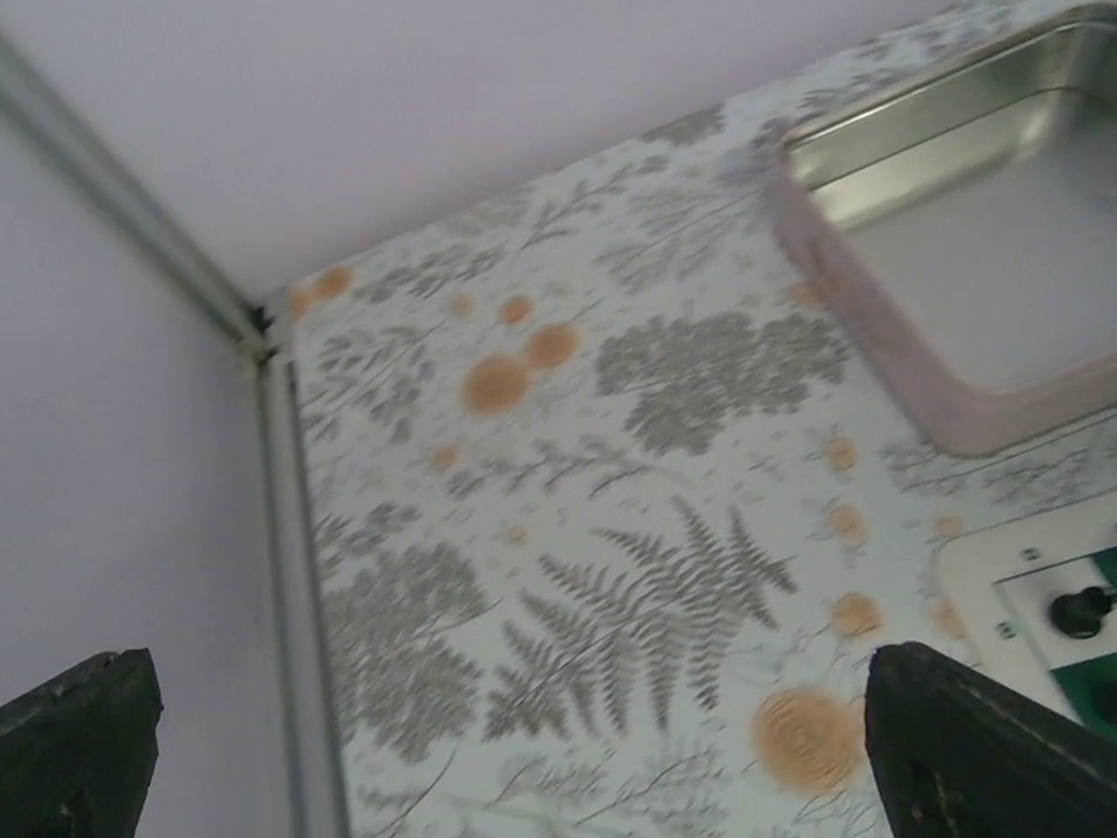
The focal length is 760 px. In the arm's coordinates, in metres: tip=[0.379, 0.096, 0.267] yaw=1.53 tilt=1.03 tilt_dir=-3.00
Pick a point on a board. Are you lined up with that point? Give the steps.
Board: at (1089, 545)
Spot straight below the gripper: (695, 827)
Gap right in the image: about 0.173 m
Gap up in the image: about 0.099 m
Image right, in the arm's axes = (cos(yaw), sin(yaw)) = (cos(1.53), sin(1.53)) = (0.041, 0.999)
Image up, in the arm's axes = (-sin(yaw), cos(yaw)) = (-0.999, 0.041)
Move = gap right * image right + gap up * image up = 0.173 * (0.041, 0.999) + 0.099 * (-0.999, 0.041) = (-0.092, 0.177) m
New position = tip + move = (0.379, 0.096) + (-0.092, 0.177) = (0.287, 0.273) m
Length of the move = sqrt((-0.092)^2 + 0.177^2) = 0.199 m
Lined up (within 0.02 m)? 0.199 >= 0.02, so no
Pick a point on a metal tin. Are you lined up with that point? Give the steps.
Metal tin: at (1006, 196)
Spot straight below the gripper: (695, 827)
Gap right in the image: about 0.205 m
Gap up in the image: about 0.295 m
Image right, in the arm's axes = (cos(yaw), sin(yaw)) = (cos(1.53), sin(1.53)) = (0.041, 0.999)
Image up, in the arm's axes = (-sin(yaw), cos(yaw)) = (-0.999, 0.041)
Move = gap right * image right + gap up * image up = 0.205 * (0.041, 0.999) + 0.295 * (-0.999, 0.041) = (-0.286, 0.217) m
New position = tip + move = (0.379, 0.096) + (-0.286, 0.217) = (0.093, 0.313) m
Length of the move = sqrt((-0.286)^2 + 0.217^2) = 0.359 m
Lined up (within 0.02 m)? 0.359 >= 0.02, so no
